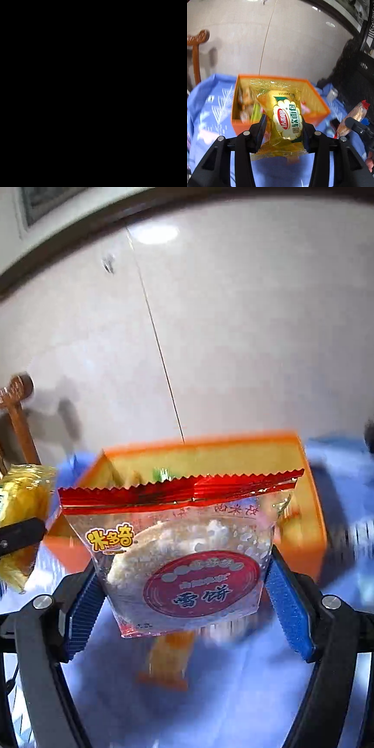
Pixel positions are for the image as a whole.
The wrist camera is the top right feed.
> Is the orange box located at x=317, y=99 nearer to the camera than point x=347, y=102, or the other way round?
The orange box located at x=317, y=99.
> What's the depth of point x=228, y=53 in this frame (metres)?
0.379 metres.
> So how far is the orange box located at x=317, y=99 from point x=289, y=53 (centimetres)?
28.8 centimetres.
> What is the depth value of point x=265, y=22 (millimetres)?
318 millimetres.
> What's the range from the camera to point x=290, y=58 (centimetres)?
47.9 centimetres.
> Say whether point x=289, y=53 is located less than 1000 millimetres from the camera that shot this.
Yep.
